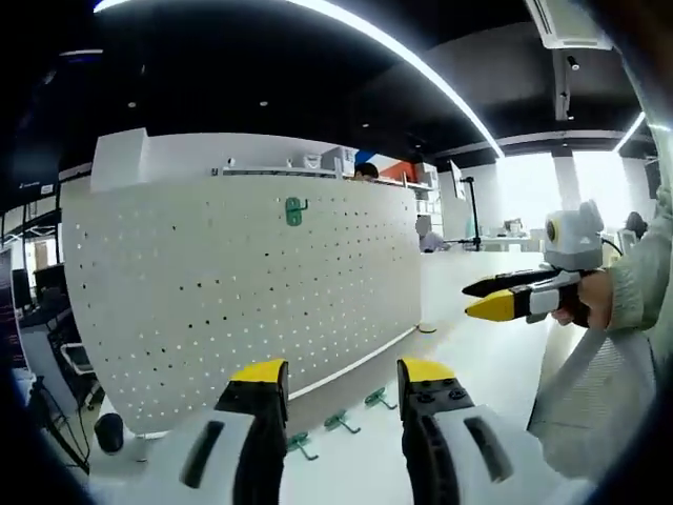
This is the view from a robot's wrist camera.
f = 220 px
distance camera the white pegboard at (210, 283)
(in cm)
25.4 centimetres.
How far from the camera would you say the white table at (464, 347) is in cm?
41.5 centimetres.
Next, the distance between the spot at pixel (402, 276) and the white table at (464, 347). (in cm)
22.7 centimetres.
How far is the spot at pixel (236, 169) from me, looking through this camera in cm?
199.3 centimetres.
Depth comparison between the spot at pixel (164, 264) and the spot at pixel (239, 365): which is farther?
The spot at pixel (239, 365).
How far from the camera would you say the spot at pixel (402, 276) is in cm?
50.8 centimetres.
